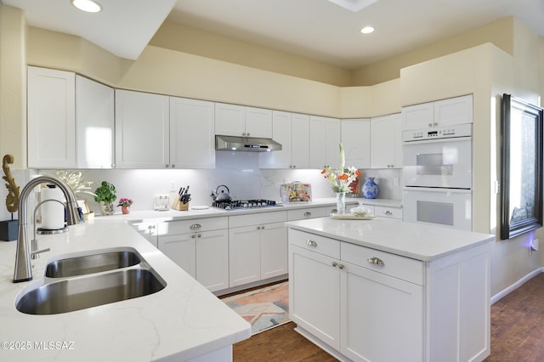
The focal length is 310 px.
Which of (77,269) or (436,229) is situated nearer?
(77,269)

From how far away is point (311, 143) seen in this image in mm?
4363

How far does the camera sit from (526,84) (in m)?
3.67

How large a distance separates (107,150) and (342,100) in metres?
3.28

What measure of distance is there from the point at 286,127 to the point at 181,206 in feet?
5.63

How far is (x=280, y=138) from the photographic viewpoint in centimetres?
404

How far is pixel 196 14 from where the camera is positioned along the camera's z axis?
3.39 metres

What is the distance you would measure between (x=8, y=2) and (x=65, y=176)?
1.34m

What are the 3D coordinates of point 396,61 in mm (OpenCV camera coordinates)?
(1877, -1800, 4664)

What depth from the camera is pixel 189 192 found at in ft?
12.0

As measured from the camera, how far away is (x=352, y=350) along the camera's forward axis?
6.64 ft

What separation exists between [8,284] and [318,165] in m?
3.72

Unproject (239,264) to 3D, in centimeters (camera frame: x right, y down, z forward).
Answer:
(-36, 92, 340)

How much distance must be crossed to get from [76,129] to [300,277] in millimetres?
2203

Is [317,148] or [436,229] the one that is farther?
[317,148]

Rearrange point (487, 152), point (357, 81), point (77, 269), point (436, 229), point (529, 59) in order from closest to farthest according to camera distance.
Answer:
1. point (77, 269)
2. point (436, 229)
3. point (487, 152)
4. point (529, 59)
5. point (357, 81)

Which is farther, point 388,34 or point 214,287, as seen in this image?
point 388,34

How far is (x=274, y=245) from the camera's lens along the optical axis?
3660mm

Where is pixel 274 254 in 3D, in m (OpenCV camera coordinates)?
(0.04, 0.87, 3.67)

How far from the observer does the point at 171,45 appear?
3.56 m

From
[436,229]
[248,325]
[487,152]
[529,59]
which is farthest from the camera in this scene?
[529,59]

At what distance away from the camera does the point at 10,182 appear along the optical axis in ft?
6.18

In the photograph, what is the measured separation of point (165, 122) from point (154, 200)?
86 centimetres
